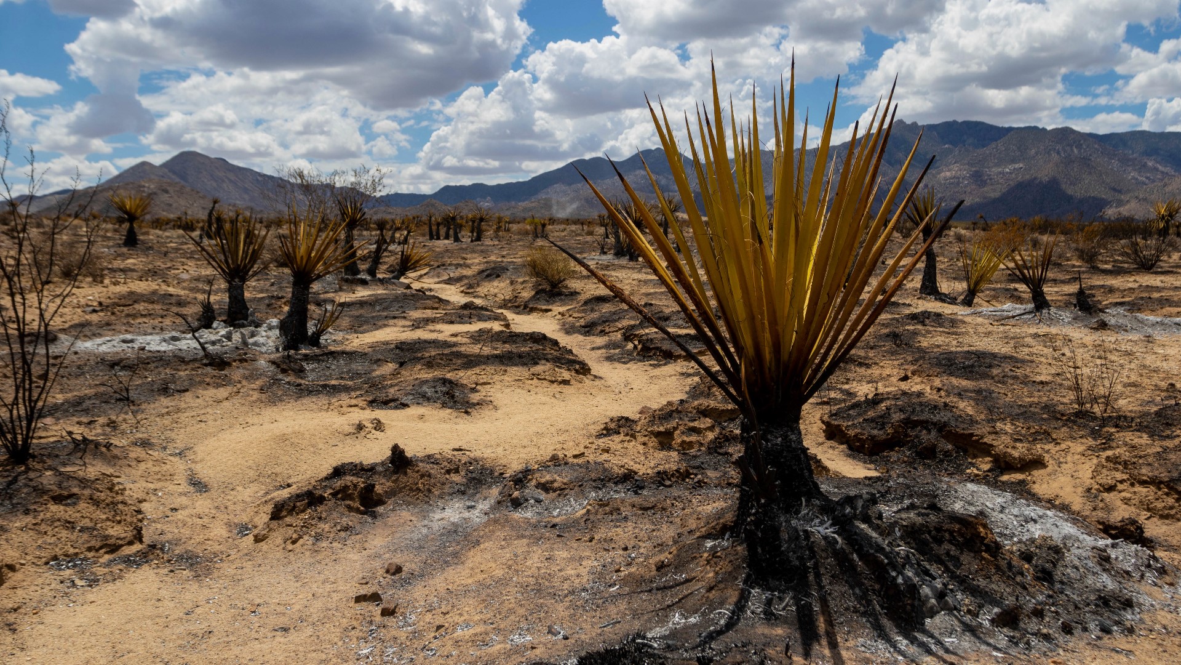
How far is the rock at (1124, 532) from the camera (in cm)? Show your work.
Edge pixels: (1101, 528), (1152, 540)
Physical size: about 28.7 cm
Apparent size = sqrt((1152 - 1101)^2 + (540 - 528)^2) = 52 px
Focal length: about 640 px
Distance = focal length * physical size / apparent size = 640 * 28.7 / 52 = 353.2 cm
